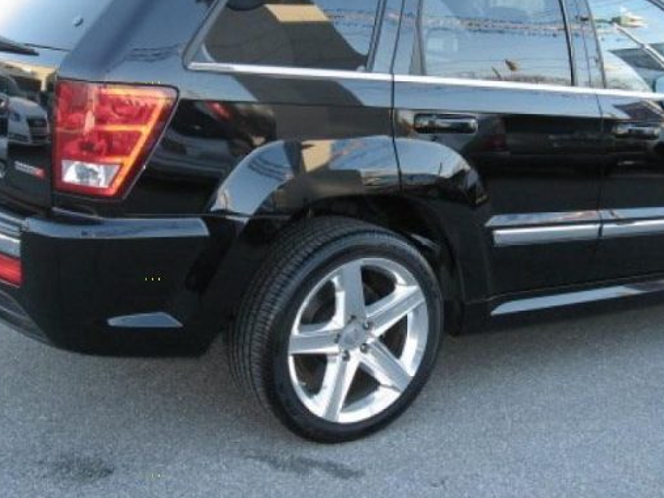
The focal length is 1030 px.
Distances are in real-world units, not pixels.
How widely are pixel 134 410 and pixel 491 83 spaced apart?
184cm

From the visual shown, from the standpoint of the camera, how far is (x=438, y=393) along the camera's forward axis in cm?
423

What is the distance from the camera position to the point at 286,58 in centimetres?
344

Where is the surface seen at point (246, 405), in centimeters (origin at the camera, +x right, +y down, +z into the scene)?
(-33, 60, 405)

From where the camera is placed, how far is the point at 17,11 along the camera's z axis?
145 inches

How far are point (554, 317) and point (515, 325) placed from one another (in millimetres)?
207

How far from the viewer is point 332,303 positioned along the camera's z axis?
366 cm

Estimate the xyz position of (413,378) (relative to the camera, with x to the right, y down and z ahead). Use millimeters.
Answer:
(301, 478, 3830)

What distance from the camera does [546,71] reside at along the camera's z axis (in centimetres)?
409

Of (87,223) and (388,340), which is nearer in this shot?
(87,223)

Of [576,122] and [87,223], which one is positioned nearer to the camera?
[87,223]

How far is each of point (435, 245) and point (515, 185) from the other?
0.40 meters

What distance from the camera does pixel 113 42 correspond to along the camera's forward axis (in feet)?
10.5

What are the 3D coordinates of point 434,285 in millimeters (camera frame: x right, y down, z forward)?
(376, 133, 3787)

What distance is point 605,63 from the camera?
14.0 feet

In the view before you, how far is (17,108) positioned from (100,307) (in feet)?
2.28

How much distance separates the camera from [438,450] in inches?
146

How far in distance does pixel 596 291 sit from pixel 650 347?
65cm

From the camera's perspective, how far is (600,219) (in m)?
4.26

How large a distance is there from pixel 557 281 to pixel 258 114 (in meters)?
1.58
